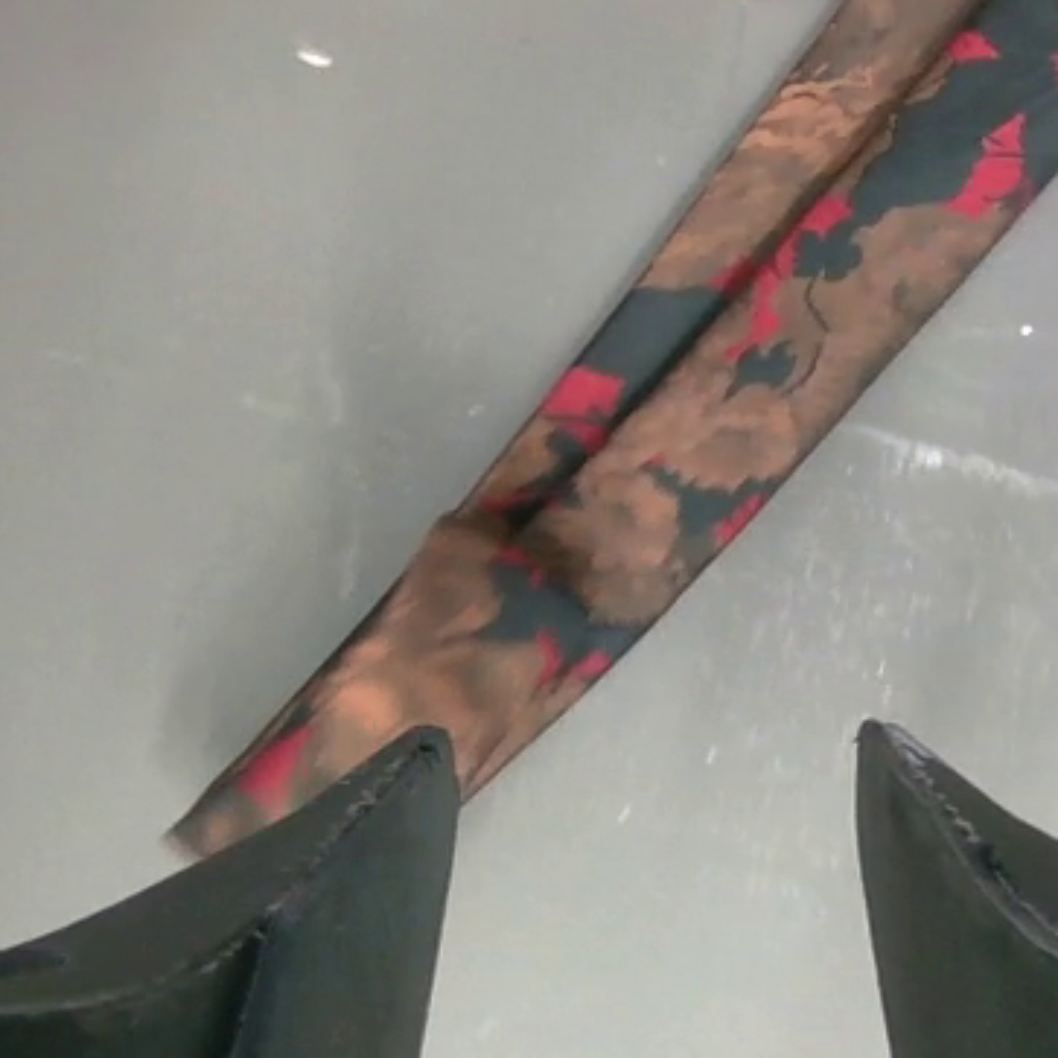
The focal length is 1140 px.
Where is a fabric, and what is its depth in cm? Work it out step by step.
Location: (1001, 21)
Endpoints: (635, 285), (814, 444)
Span in the image = √((814 - 635)² + (444 - 285)²) = 239 px
Real span ≈ 4.6 cm
Distance from the camera = focal length × real span / span in the image = 1140 × 4.6 / 239 = 21.9 cm
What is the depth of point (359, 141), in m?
0.213
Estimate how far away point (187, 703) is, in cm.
23.7
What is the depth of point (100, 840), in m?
0.243
